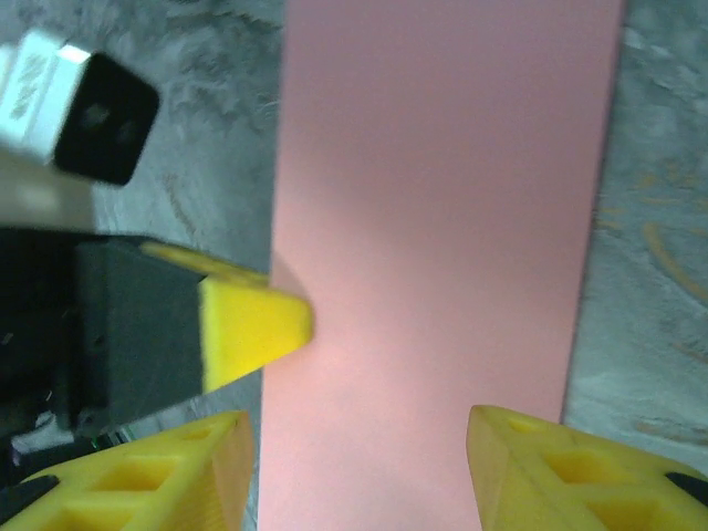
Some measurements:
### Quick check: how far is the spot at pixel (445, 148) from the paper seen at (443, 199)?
1.6 centimeters

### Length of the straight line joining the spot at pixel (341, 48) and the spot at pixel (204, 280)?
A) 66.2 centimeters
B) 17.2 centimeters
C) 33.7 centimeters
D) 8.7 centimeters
D

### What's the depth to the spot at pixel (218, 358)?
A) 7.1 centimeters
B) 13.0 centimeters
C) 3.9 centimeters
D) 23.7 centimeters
B

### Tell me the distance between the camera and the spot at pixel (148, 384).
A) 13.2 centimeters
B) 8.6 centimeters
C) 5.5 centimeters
A

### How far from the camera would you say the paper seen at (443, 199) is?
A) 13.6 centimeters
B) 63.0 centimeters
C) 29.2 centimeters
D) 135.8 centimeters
A

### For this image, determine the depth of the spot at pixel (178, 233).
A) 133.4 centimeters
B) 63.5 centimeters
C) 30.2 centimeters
C

